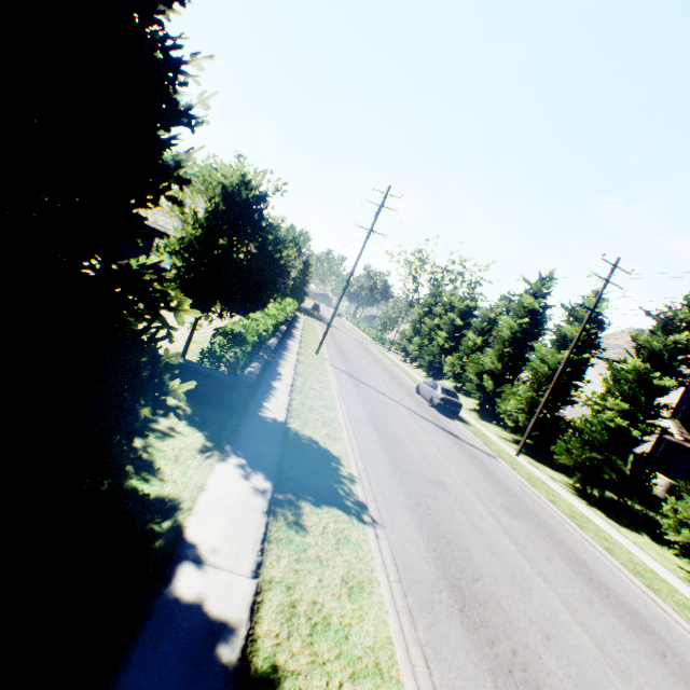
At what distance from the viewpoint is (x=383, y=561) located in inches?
243

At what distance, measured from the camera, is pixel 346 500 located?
7.34m

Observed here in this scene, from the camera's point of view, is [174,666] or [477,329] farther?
[477,329]

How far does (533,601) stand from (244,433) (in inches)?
276

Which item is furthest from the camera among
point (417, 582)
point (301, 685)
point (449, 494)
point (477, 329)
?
point (477, 329)

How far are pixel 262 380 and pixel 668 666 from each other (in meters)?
12.3

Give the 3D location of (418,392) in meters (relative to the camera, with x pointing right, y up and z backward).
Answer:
(5.59, -3.63, -26.12)

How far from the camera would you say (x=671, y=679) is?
21.0 feet

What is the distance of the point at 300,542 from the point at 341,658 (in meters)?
1.73

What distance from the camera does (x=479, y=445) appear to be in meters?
18.5

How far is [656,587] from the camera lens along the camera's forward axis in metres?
10.0

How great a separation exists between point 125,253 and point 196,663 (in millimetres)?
30217

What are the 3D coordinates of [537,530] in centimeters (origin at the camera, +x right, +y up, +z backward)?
(588, -568, -1054)

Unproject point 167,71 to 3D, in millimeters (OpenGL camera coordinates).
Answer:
(-2189, 3373, -4258)

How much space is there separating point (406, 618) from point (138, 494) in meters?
4.44

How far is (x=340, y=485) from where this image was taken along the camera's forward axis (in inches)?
309

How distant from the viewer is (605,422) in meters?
17.2

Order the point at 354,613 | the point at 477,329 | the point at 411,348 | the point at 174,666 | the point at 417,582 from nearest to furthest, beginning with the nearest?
the point at 174,666 → the point at 354,613 → the point at 417,582 → the point at 477,329 → the point at 411,348

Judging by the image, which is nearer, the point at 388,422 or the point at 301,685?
the point at 301,685

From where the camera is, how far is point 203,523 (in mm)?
5078

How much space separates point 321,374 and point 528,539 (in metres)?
11.3

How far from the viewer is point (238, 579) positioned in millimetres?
4441

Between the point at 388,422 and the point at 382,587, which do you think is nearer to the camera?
the point at 382,587
